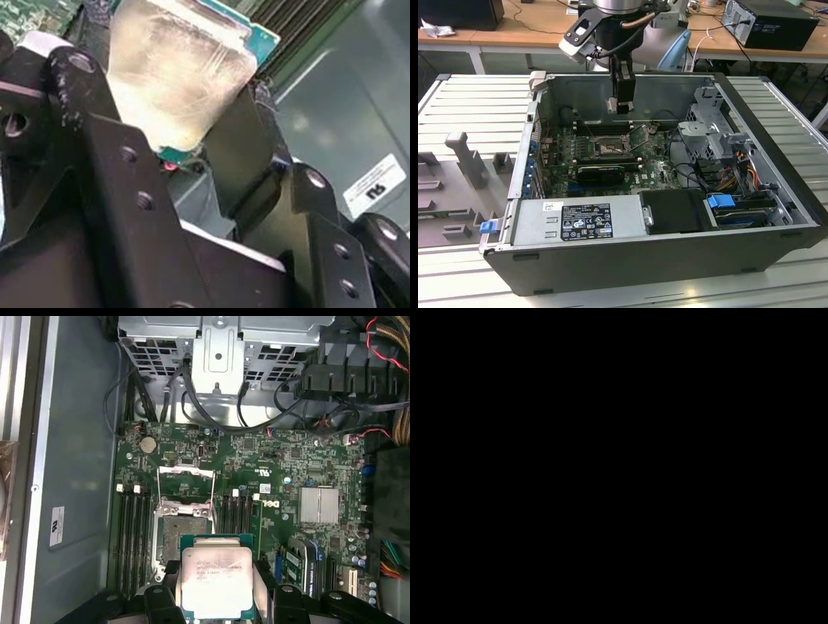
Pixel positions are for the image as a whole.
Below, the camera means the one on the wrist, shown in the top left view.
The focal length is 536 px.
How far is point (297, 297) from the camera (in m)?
0.085
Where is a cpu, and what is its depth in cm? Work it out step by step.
Location: (177, 80)
Edges: (110, 32), (231, 102)
Span in pixels = √((231 - 110)² + (102 - 32)²) = 140 px
Actual span ≈ 4.0 cm
Depth = focal length · actual span / span in pixels = 536 · 4.0 / 140 = 15.3 cm
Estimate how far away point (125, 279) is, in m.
0.065
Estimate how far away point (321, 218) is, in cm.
10.1
